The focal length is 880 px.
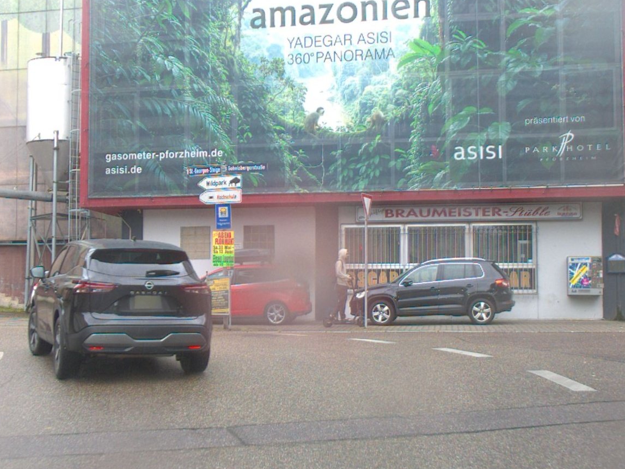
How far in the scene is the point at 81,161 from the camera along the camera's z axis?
108 feet

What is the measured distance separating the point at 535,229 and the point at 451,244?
7.93 ft

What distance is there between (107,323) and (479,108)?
57.9 feet

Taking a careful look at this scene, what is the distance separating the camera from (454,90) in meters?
25.2

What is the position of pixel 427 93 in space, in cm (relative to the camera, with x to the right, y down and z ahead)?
(325, -380, 2529)

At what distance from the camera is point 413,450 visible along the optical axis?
6748mm

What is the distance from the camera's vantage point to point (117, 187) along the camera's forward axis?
26.4 m

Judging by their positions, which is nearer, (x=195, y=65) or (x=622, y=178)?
(x=622, y=178)

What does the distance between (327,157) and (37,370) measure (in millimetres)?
15718

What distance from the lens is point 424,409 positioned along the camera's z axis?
8.51m

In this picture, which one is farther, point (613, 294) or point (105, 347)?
point (613, 294)

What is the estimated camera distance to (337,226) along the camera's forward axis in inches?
1043

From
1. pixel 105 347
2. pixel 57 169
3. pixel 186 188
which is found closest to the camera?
pixel 105 347

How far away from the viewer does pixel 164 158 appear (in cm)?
2632

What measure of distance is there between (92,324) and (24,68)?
29774 millimetres

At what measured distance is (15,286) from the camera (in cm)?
3567

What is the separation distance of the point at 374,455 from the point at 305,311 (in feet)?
58.8

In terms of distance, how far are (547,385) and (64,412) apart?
5.18m

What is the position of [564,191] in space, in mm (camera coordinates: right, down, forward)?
(6891, -1115, 24605)

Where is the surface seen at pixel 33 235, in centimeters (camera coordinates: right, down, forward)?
(-1109, 2, 3429)

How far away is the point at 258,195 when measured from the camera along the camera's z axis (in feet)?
84.8

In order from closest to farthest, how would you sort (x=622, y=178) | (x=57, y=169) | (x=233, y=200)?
(x=233, y=200)
(x=622, y=178)
(x=57, y=169)

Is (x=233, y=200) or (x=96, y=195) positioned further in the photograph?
(x=96, y=195)
